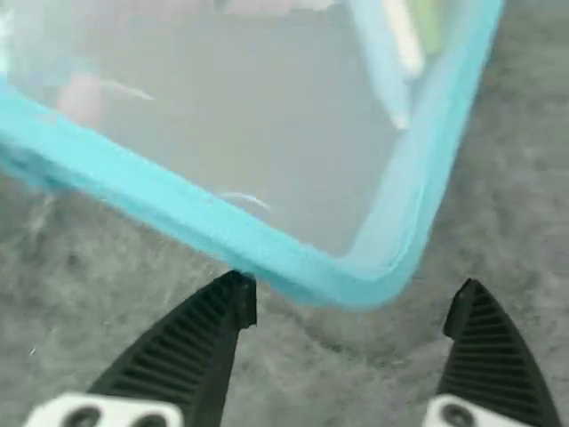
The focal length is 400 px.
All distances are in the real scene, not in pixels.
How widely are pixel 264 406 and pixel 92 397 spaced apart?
13.5cm

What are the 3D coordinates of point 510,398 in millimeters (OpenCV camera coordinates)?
(43, 37, 80)

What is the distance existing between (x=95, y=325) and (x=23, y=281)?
1.43 inches

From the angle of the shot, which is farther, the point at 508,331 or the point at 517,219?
the point at 517,219

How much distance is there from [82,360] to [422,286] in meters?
0.163

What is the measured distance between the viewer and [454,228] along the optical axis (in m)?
0.194

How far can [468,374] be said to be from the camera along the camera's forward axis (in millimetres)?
89

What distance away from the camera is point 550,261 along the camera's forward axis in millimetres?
201

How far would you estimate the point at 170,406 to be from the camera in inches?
2.88

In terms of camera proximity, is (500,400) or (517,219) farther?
(517,219)

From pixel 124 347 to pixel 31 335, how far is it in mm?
41

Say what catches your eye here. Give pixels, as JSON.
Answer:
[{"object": "pouch", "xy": [223, 133]}, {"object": "stationery", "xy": [400, 36]}]

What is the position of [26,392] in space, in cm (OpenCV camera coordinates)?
(-12.2, 8.2, 18.3)

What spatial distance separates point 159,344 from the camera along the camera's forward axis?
91 mm

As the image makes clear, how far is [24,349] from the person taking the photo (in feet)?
0.592

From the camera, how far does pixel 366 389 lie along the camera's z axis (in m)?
0.197

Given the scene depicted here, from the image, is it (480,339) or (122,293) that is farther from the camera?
(122,293)

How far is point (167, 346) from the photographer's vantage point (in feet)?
0.301
